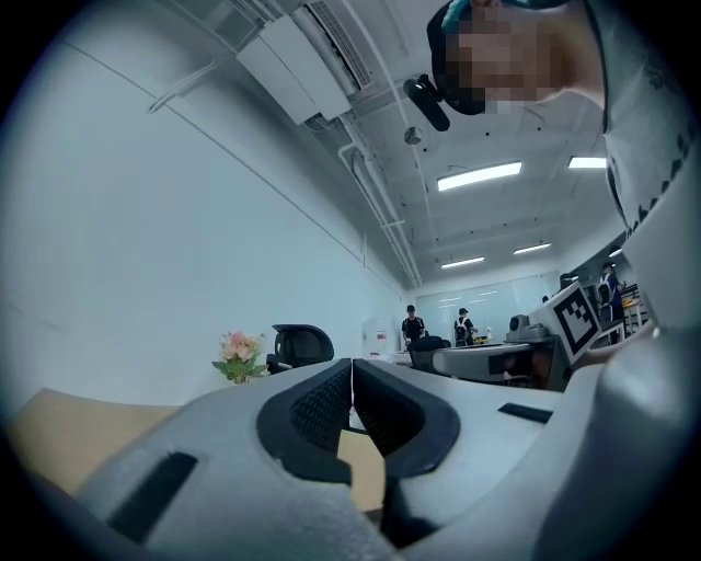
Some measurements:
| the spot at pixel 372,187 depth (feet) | 6.4 |
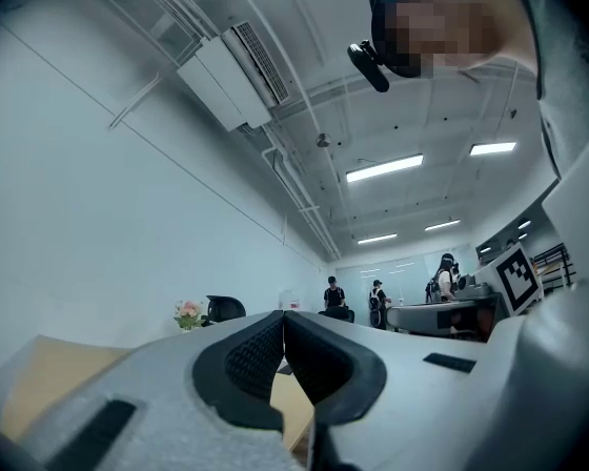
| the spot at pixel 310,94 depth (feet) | 4.9 |
